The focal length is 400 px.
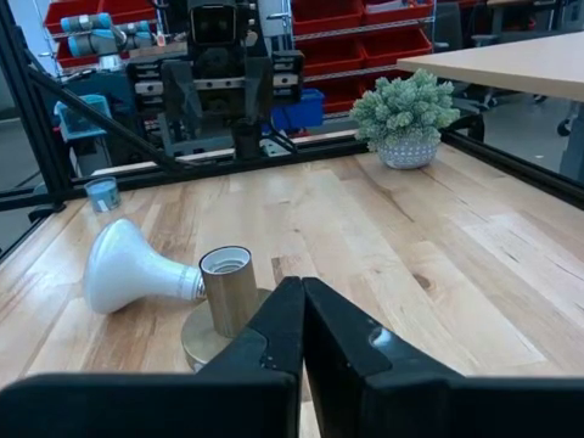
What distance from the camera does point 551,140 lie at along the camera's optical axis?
2.710 metres

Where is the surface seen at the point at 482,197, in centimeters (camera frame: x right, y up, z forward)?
(23.9, 2.7, 51.6)

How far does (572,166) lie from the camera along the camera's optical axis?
1.216 m

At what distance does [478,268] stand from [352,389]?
1.176 ft

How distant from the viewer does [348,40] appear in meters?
2.309

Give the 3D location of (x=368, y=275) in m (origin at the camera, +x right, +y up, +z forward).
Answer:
(0.073, -0.055, 0.389)

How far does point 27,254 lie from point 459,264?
1.742ft

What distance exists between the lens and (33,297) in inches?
16.21

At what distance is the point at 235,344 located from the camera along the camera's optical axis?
67 mm

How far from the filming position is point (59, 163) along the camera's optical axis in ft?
2.212

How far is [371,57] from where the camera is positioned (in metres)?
2.336

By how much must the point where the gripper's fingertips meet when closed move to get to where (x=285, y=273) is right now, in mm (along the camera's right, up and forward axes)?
(-10, -36, 297)

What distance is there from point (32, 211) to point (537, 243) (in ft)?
2.436

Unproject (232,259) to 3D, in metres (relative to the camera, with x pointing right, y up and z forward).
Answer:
(-0.044, -0.030, 0.294)

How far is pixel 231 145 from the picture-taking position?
767 mm

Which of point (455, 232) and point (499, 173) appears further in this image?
point (499, 173)

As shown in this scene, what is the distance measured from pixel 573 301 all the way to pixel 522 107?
385.2 cm

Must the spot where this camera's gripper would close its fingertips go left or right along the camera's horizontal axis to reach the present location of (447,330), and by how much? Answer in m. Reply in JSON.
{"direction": "right", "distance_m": 0.116}

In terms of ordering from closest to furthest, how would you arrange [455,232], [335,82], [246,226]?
[455,232], [246,226], [335,82]

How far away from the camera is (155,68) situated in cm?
38.1

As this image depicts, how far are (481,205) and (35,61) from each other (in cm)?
71.0

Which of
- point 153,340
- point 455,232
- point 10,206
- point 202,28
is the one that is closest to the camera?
point 153,340

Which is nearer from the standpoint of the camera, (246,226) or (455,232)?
(455,232)

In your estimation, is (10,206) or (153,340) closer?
(153,340)

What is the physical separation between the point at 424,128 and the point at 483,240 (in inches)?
8.23

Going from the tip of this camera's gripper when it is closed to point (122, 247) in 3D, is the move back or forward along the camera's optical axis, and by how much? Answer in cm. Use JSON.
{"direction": "forward", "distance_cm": 23.9}

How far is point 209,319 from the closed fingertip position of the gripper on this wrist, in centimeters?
23.7
